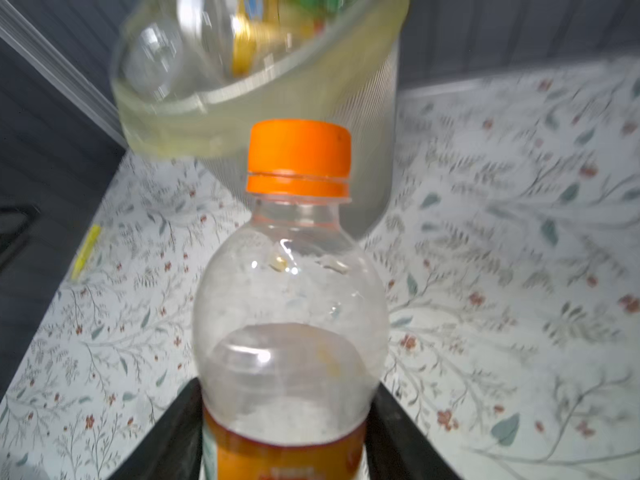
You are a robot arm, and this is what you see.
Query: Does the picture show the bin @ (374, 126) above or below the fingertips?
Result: The bin @ (374, 126) appears above the fingertips in the picture.
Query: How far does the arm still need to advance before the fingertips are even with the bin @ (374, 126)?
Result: Roughly 20.5cm ahead of the tips.
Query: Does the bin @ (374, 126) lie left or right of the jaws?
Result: The answer is right.
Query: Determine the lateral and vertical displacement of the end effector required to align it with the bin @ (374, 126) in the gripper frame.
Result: It's 7.6cm right and 6.2cm up.
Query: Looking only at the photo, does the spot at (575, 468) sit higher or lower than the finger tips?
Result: The spot at (575, 468) is lower in the photo.
